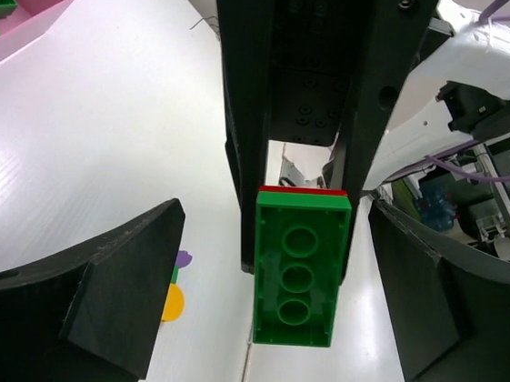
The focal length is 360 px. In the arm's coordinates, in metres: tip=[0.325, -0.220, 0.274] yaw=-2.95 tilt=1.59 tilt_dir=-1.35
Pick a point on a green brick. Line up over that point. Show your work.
Green brick: at (302, 227)
Going straight down, the gripper lands at: (17, 338)
Error right in the image ≈ -0.008 m (measured in the arm's xy plane; from this camera angle, the point appears right of the landing spot)
Error up in the image ≈ -0.022 m (measured in the arm's xy plane; from this camera angle, the point appears above the landing spot)
Image right, in the arm's axes = (cos(yaw), sin(yaw)) = (cos(-2.95), sin(-2.95)) = (-0.982, -0.190)
Image up, in the arm's axes = (-sin(yaw), cos(yaw)) = (0.190, -0.982)
Move = error right × image right + error up × image up = -0.008 × (-0.982, -0.190) + (-0.022) × (0.190, -0.982) = (0.004, 0.023) m
Target = tip + move = (0.325, -0.220) + (0.004, 0.023) = (0.329, -0.197) m
Length of the move = √(0.004² + 0.023²) = 0.023 m
Lined up to begin with (within 0.02 m)? 0.023 ≥ 0.02, so no
